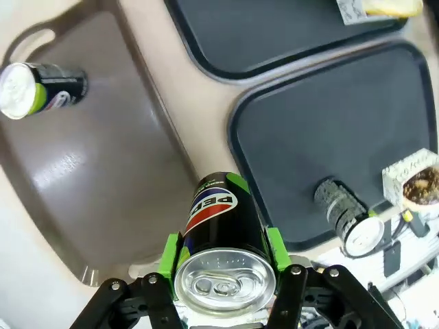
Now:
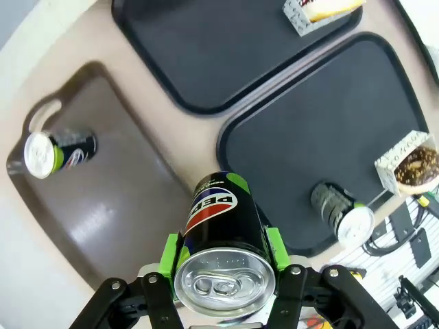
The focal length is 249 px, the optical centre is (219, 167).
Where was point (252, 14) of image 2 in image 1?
out of view
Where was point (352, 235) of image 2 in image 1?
[359, 242]
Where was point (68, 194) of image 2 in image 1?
[42, 142]
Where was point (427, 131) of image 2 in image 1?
[436, 153]
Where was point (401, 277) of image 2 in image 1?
[370, 283]
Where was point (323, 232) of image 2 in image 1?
[316, 230]
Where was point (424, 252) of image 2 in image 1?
[395, 264]
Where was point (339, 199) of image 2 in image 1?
[352, 202]
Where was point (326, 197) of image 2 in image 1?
[335, 196]
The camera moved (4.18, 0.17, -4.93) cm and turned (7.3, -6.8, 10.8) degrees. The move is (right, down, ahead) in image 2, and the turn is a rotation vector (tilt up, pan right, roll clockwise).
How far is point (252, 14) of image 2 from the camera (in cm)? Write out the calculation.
In image 1: out of view, so can't triangulate
Depth by eye ≈ 30.5 cm
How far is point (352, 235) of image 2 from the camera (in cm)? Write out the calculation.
In image 1: (359, 242)
Lens distortion: too large to triangulate
Depth by eye ≈ 25.8 cm
